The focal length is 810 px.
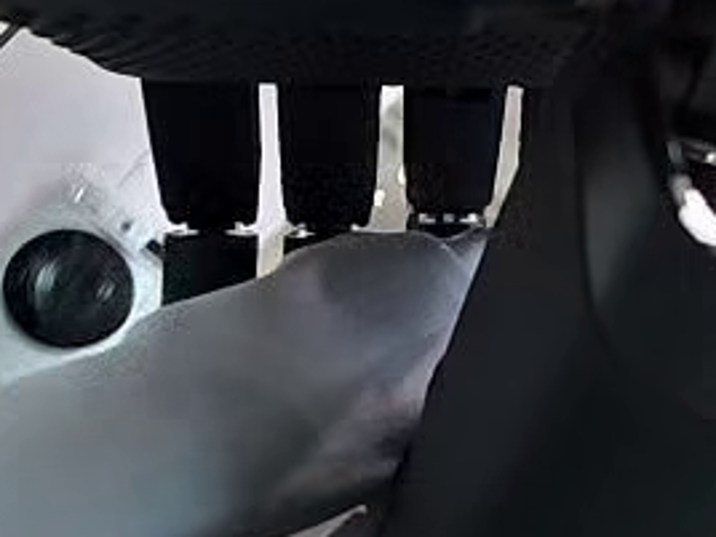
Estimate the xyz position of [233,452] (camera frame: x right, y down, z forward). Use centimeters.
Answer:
(-1.4, 2.1, 9.5)

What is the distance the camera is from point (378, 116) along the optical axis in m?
0.121

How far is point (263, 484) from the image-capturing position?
0.094 m

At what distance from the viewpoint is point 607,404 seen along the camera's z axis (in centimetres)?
6.4

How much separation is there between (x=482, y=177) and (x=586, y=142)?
0.252ft

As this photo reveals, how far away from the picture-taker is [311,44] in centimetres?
8.4

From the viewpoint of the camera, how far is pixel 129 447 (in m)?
0.096

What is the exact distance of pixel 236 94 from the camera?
128 mm

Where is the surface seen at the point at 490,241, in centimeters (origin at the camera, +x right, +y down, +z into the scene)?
(1.2, -0.2, 7.4)

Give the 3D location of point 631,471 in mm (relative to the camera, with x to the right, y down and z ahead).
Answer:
(23, 17, 67)

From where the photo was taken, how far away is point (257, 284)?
106 millimetres

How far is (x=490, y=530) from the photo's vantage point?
0.253ft

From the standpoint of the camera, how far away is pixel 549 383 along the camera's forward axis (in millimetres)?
66

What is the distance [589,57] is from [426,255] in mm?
48
